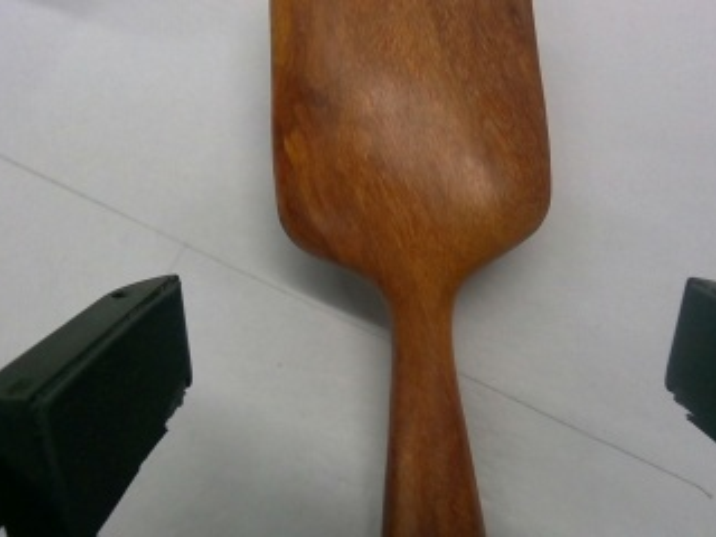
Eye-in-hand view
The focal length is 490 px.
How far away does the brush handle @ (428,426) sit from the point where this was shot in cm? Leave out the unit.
11.7
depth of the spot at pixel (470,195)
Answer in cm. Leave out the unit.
13.3
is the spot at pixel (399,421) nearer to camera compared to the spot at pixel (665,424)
yep
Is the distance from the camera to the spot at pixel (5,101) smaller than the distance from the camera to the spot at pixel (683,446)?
nope
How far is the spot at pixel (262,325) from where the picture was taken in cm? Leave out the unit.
16.7
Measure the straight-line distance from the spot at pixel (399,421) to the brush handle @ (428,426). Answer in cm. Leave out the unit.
1.0
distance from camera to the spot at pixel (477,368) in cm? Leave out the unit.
15.7
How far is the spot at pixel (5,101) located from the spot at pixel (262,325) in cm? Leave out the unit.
14.7
